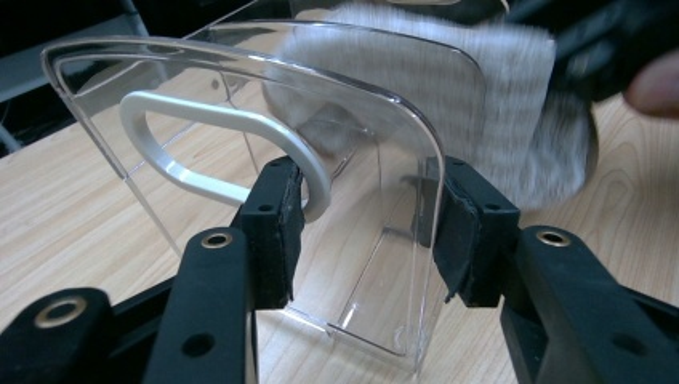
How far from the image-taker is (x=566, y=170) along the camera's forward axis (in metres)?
0.17

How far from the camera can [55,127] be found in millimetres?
1726

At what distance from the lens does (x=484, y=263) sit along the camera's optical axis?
3.17 inches

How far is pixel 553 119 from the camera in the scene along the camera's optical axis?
6.40 inches

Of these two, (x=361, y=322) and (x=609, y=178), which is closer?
(x=361, y=322)

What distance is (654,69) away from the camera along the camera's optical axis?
0.432 feet

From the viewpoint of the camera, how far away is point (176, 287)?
0.06 meters

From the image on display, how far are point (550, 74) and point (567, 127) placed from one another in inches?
1.31

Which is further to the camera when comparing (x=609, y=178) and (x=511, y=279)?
(x=609, y=178)

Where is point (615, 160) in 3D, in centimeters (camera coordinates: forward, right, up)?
(25.4, 20.4, 2.3)

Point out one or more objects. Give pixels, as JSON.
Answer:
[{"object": "end wall", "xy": [199, 72]}]

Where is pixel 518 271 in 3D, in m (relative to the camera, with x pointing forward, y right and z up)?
(0.074, 0.038, -0.017)

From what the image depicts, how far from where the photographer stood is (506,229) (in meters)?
0.08

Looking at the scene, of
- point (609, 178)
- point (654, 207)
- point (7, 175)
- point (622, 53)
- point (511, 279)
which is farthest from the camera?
point (7, 175)

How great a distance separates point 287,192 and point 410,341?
125 millimetres

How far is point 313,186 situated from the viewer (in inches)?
4.07

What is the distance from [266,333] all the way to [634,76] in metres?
0.20

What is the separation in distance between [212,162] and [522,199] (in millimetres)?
242
